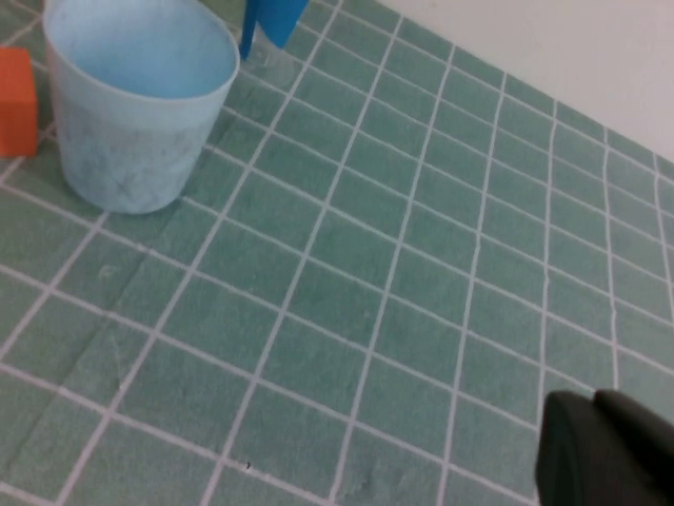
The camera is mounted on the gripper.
Of the point at column 508, row 127 and the point at column 204, row 57, the more remote from the camera is the point at column 508, row 127.
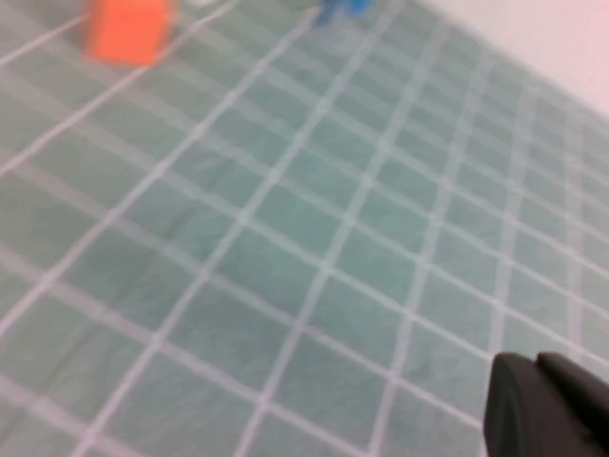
Of the point at column 175, row 294 and the point at column 58, row 354, the more remote from the camera is the point at column 175, row 294.
